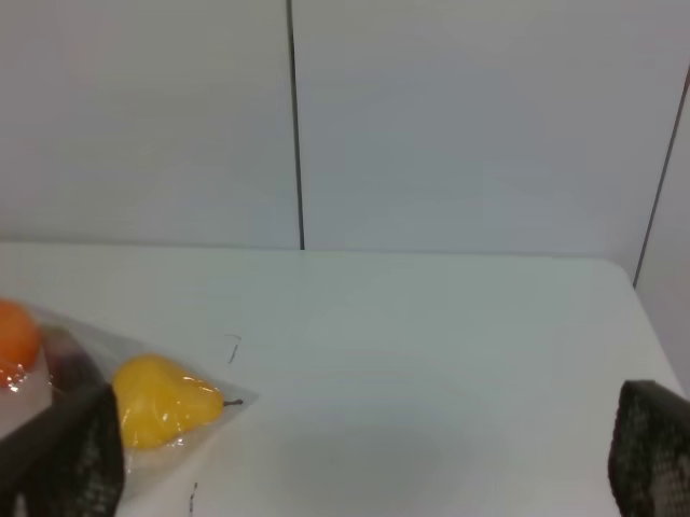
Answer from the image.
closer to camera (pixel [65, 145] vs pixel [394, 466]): pixel [394, 466]
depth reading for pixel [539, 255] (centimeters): 73.8
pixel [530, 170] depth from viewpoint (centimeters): 68.7
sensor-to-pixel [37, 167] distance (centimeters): 75.2
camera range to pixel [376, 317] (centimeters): 65.7
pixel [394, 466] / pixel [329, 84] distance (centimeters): 37.6
